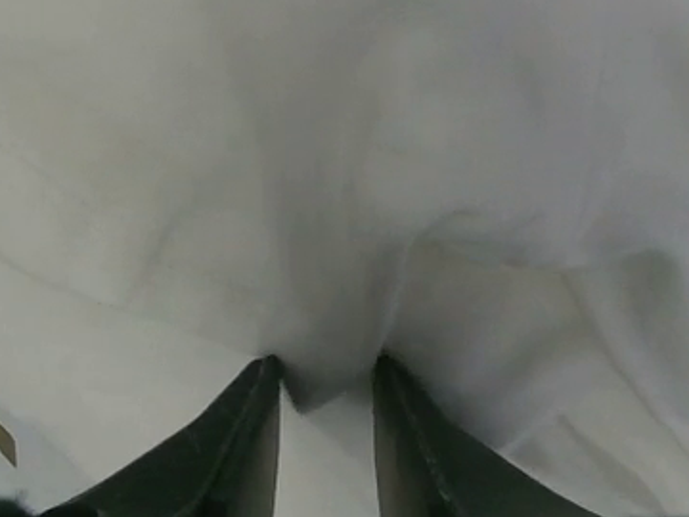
teleop check: sideways distance from claw to the white cloth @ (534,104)? Reply in plain English.
=> The left/right displacement of the white cloth relative to the tool tip is 3.0 cm right.
How far does the white cloth lie from the point of view of this shot? Reply in plain English.
=> The distance between the lens and the white cloth is 10.6 cm.
